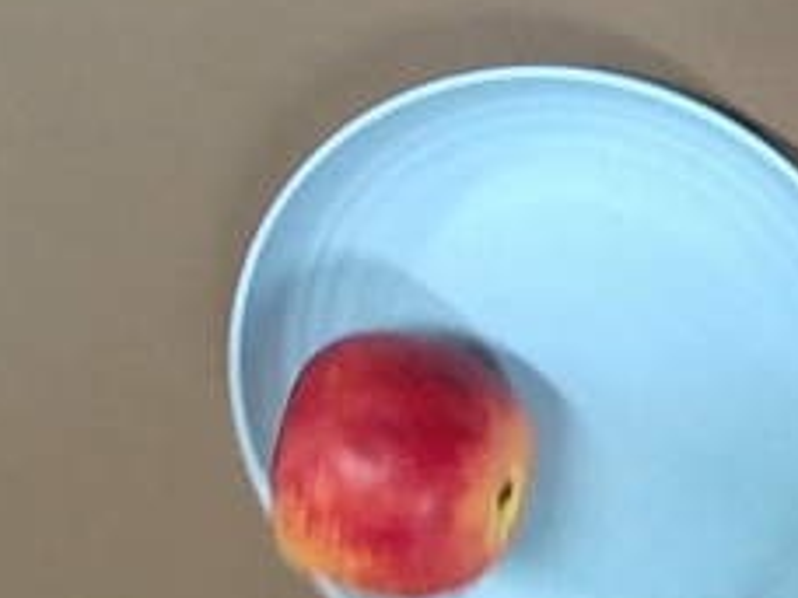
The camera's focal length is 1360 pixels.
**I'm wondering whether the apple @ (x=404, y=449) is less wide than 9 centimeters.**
Yep.

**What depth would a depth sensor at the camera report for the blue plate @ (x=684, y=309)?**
Roughly 38.5 centimeters from the viewpoint.

